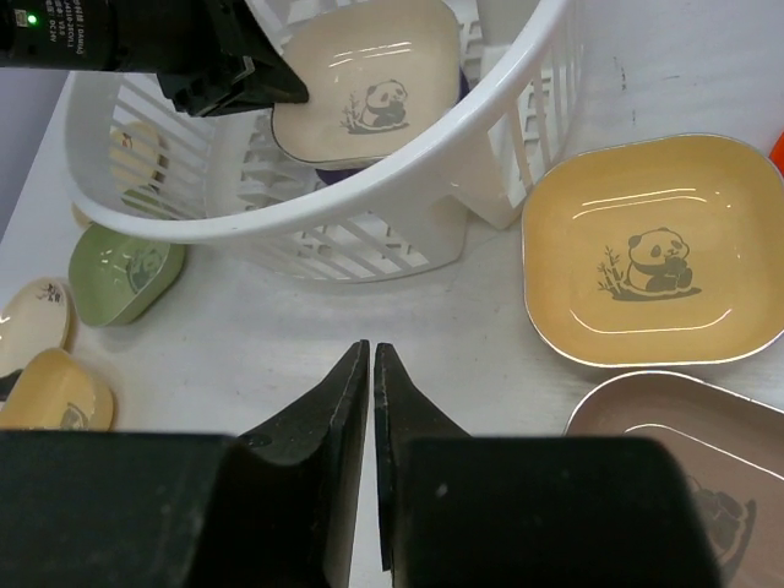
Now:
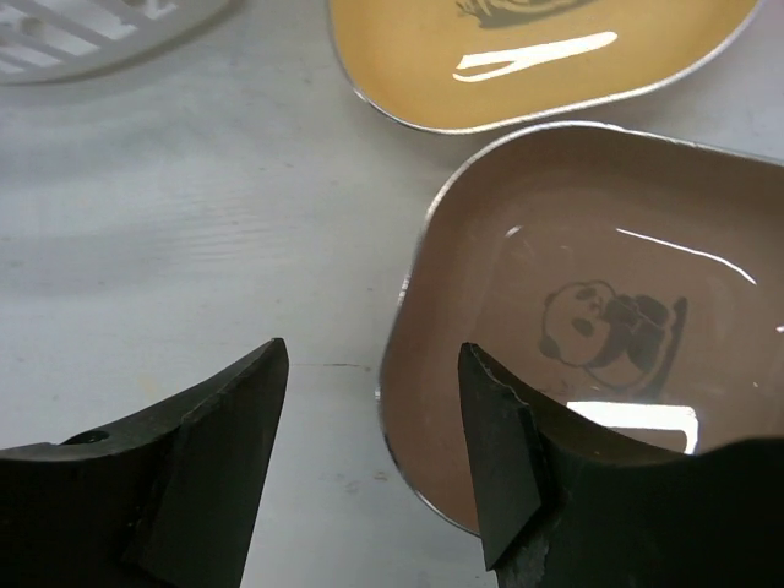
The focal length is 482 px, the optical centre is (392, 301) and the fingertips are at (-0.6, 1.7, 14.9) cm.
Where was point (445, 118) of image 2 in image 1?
[586, 353]
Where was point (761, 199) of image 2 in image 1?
out of view
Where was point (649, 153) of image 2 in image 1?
[719, 399]
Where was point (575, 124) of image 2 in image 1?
[672, 373]
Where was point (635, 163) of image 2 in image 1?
[711, 402]
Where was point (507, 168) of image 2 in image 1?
[626, 390]
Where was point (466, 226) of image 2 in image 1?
[598, 420]
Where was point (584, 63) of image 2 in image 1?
[680, 335]
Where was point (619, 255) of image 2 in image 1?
[702, 459]
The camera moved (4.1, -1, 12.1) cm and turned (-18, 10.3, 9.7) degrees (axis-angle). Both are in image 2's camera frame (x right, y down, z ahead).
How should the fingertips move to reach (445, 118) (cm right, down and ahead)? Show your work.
Same point in image 1: (586, 353)
Lens distortion: small
With the camera's turn undone = (586, 353) rotated by (18, -10.3, -9.7) degrees = (487, 176)
Disparity in y = 176 - 118 = 58 px
Pixels from centre = 176 - 301 = -125 px
Depth = (focal length * move down - pixels from centre * move ahead) / disparity = (482 * (-1) - (-125) * 12.1) / 58 = (-482 - (-1512.5)) / 58 = 1030.5 / 58 = 17.8 cm
Right of the camera = (x - centre x) * depth / focal length = (445 - 392) * 17.8 / 482 = 2.0 cm
Down from the camera = (y - centre y) * depth / focal length = (118 - 301) * 17.8 / 482 = -6.8 cm
Offset = (right, down, depth) - fingertips = (2.0, -6.8, 17.8) - (-0.6, 1.7, 14.9) = (2.6, -8.5, 2.9) cm
Between the fingers? no
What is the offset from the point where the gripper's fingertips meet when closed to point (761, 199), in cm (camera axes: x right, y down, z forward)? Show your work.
Same point in image 1: out of view, so can't triangulate
Depth ~ 15.1 cm
Right of the camera ~ 11.8 cm
Down from the camera ~ -3.3 cm
Offset = (right, down, depth) - fingertips = (11.8, -3.3, 15.1) - (-0.6, 1.7, 14.9) = (12.4, -5.0, 0.2) cm
Between the fingers? no
